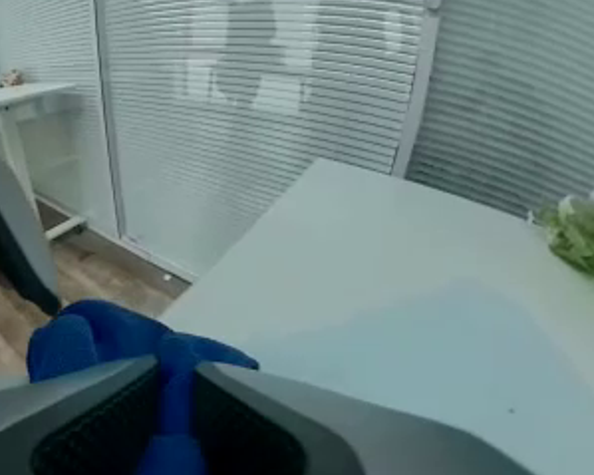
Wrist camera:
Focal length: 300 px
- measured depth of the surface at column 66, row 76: 38.7 in.
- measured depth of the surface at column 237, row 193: 40.2 in.
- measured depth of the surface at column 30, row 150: 51.5 in.
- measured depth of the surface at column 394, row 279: 11.7 in.
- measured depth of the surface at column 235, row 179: 39.1 in.
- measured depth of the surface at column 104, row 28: 32.8 in.
